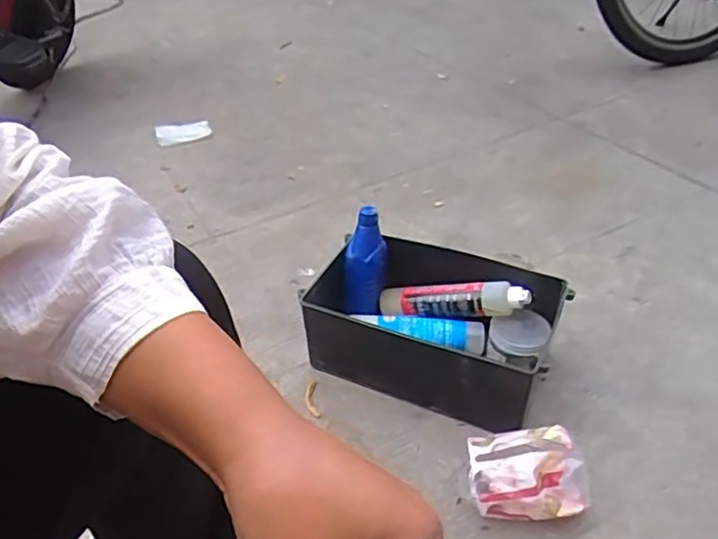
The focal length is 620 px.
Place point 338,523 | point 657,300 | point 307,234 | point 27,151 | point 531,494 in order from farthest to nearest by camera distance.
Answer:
point 307,234, point 657,300, point 531,494, point 27,151, point 338,523

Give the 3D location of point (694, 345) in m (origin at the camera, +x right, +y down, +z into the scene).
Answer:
(0.507, 0.115, 0.977)

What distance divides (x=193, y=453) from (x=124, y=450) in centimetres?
13.7

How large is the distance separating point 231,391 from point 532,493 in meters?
0.558

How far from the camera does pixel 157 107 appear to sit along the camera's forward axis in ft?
5.804

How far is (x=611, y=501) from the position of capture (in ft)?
2.507

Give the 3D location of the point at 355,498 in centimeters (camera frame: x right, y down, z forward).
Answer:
(-0.1, 8.7, 23.6)

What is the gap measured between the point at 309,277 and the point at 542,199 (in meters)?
0.517

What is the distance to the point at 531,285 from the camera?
0.906 metres

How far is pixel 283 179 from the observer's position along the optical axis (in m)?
1.404

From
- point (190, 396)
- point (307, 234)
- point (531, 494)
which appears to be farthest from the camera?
point (307, 234)

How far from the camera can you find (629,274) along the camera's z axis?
3.670 feet

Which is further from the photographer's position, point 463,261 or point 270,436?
point 463,261

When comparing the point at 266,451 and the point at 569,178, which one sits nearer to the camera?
the point at 266,451

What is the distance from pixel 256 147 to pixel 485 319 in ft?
2.953

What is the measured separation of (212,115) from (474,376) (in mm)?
1159

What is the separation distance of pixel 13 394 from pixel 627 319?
93.1cm

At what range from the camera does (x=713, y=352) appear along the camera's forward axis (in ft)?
3.189

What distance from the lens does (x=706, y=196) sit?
51.70 inches

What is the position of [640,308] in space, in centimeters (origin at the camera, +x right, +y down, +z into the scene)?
(46.1, 6.3, 105.3)

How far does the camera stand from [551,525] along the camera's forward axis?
74.4 cm

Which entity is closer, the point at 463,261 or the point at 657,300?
the point at 463,261

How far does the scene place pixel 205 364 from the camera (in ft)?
0.853
